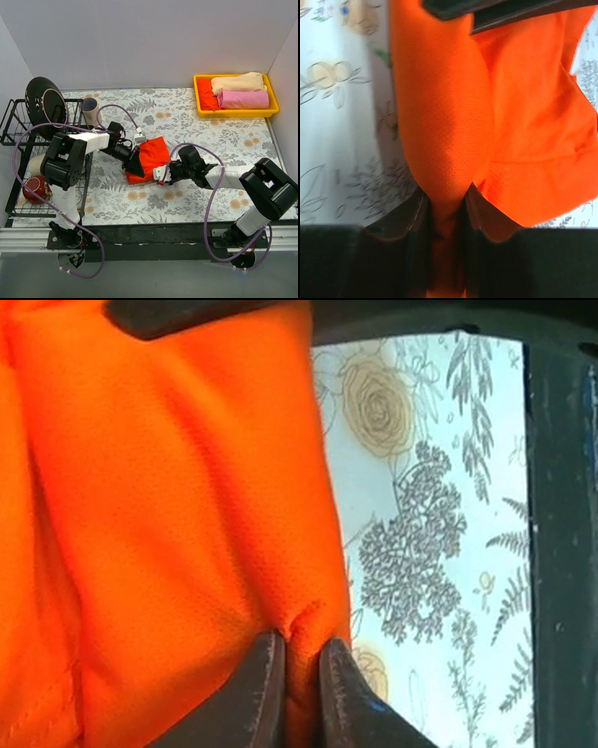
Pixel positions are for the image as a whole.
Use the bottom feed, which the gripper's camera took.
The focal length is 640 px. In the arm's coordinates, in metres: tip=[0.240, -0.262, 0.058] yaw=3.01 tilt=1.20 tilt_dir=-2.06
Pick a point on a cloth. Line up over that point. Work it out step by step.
Cloth: at (124, 504)
Going straight down, the gripper lands at: (208, 657)
Gap right in the image ≈ -0.039 m
Gap up in the image ≈ 0.031 m
Image right, in the arm's axes = (cos(yaw), sin(yaw)) = (cos(3.01), sin(3.01)) = (-0.991, 0.131)
Image up, in the arm's axes = (-sin(yaw), cos(yaw)) = (-0.131, -0.991)
Move = gap right * image right + gap up * image up = -0.039 * (-0.991, 0.131) + 0.031 * (-0.131, -0.991) = (0.035, -0.036) m
New position = tip + move = (0.240, -0.262) + (0.035, -0.036) = (0.275, -0.298) m
Distance to move = sqrt(0.035^2 + (-0.036)^2) = 0.050 m
Lined up already (within 0.02 m)? 0.050 >= 0.02, so no
